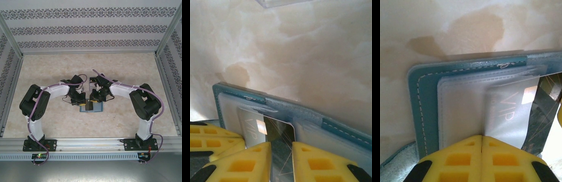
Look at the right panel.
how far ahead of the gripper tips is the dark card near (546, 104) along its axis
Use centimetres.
1.6 centimetres.
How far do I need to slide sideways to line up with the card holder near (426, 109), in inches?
Left by 0.9 inches.
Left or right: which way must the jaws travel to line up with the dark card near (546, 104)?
Right.
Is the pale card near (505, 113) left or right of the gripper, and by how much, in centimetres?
Right by 1.3 centimetres.
